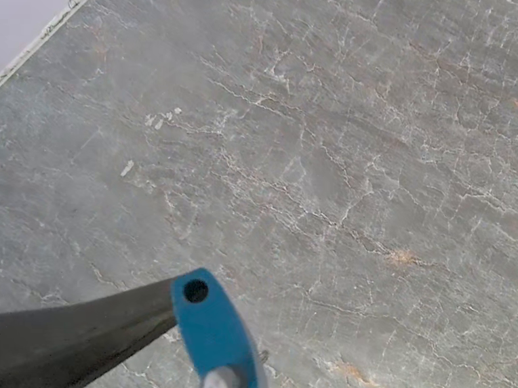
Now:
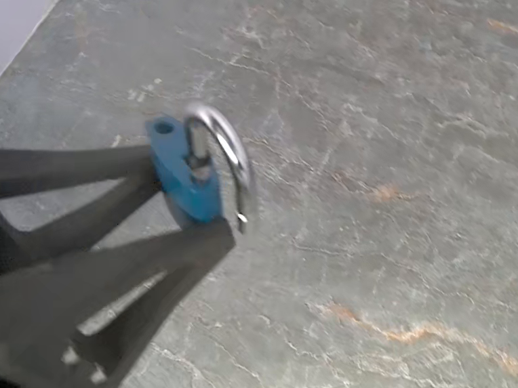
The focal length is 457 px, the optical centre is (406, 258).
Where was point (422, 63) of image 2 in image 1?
[448, 132]
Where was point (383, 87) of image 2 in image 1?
[407, 150]
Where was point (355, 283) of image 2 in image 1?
[365, 343]
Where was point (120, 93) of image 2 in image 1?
[136, 117]
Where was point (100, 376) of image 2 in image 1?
moved
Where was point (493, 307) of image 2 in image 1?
[499, 382]
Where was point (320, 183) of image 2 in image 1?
[337, 238]
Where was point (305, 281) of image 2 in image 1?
[315, 335]
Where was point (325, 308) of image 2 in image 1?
[333, 365]
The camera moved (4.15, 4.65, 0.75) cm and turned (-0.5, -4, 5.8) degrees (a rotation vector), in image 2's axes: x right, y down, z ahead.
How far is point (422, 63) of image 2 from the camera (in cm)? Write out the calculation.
Match in image 1: (448, 132)
Lens distortion: small, but non-square pixels can throw off triangulation
Depth by eye ≈ 40.3 cm
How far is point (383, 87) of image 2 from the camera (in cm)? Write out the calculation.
Match in image 1: (407, 150)
Lens distortion: small, but non-square pixels can throw off triangulation
Depth by eye ≈ 40.5 cm
